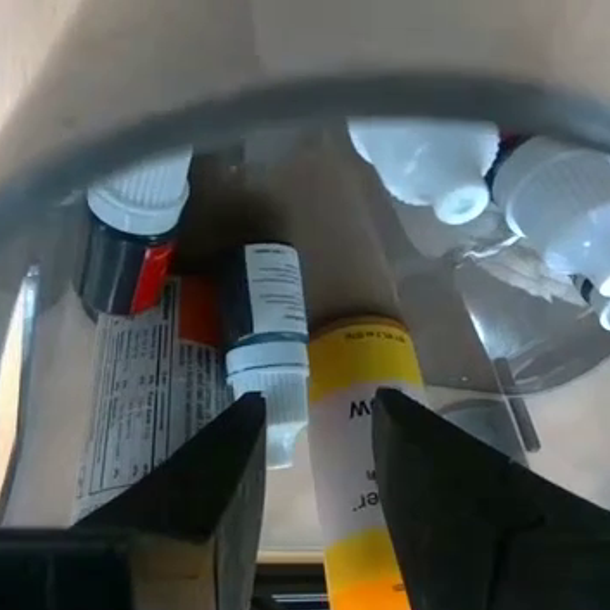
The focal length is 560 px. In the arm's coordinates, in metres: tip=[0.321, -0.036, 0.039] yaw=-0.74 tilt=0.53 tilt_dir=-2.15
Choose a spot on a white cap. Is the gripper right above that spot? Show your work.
White cap: at (142, 194)
Where the gripper would land: (319, 380)
Error right in the image ≈ -0.030 m
Error up in the image ≈ 0.036 m
Image right, in the arm's axes = (cos(yaw), sin(yaw)) = (cos(-0.74), sin(-0.74)) = (0.738, -0.674)
Image up, in the arm's axes = (-sin(yaw), cos(yaw)) = (0.674, 0.738)
Move = error right · image right + error up · image up = -0.030 · (0.738, -0.674) + 0.036 · (0.674, 0.738) = (0.002, 0.047) m
Goal = tip + move = (0.321, -0.036) + (0.002, 0.047) = (0.323, 0.011) m
Length of the move = √(0.002² + 0.047²) = 0.047 m
Lined up (within 0.02 m)? 0.047 ≥ 0.02, so no
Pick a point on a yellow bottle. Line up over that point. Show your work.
Yellow bottle: at (358, 434)
Where the gripper would land: (319, 380)
Error right in the image ≈ 0.012 m
Error up in the image ≈ -0.028 m
Image right, in the arm's axes = (cos(yaw), sin(yaw)) = (cos(-0.74), sin(-0.74)) = (0.738, -0.674)
Image up, in the arm's axes = (-sin(yaw), cos(yaw)) = (0.674, 0.738)
Move = error right · image right + error up · image up = 0.012 · (0.738, -0.674) + (-0.028) · (0.674, 0.738) = (-0.010, -0.029) m
Goal = tip + move = (0.321, -0.036) + (-0.010, -0.029) = (0.311, -0.065) m
Length of the move = √((-0.010)² + (-0.029)²) = 0.031 m
Lined up to begin with (within 0.02 m)? 0.031 ≥ 0.02, so no
